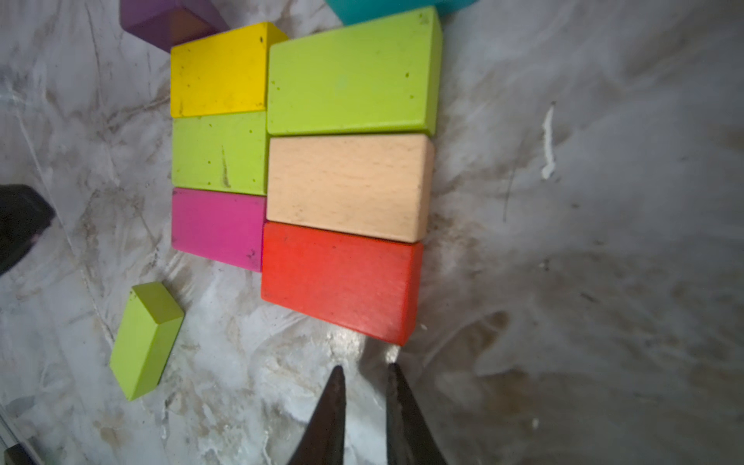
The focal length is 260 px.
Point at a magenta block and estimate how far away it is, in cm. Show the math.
Position in the image: (218, 220)
Opposite edges: (214, 259), (220, 192)
Span in the image = √((220 - 214)² + (259 - 192)²) = 67 px
Actual span ≈ 2.8 cm
Distance from the camera = focal length · actual span / span in the image = 260 · 2.8 / 67 = 10.9 cm
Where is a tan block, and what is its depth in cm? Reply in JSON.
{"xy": [352, 185], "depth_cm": 8.4}
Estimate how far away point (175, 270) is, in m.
0.15
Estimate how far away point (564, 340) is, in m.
0.07
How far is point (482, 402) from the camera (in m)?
0.08
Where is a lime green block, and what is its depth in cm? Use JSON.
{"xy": [355, 78], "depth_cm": 8.1}
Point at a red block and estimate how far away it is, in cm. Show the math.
Position in the image: (347, 279)
Opposite edges: (333, 323), (345, 234)
Span in the image = √((345 - 333)² + (323 - 234)²) = 90 px
Actual span ≈ 2.9 cm
Distance from the camera = focal length · actual span / span in the image = 260 · 2.9 / 90 = 8.4 cm
